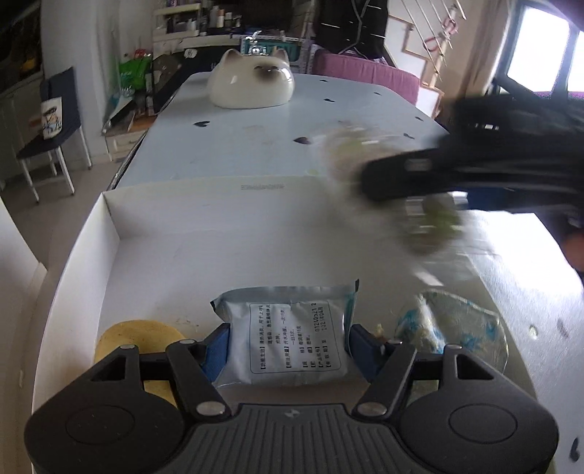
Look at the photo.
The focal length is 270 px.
**Along the viewing direction, how far away is point (314,103)? I need it in centimeters.**
52 cm

**which one closer to camera, point (318,378) or point (183,213)?**
point (318,378)

**Looking at this photo, is point (503,295) farther from the camera than the silver sachet located at (288,339)? Answer yes or no.**
yes

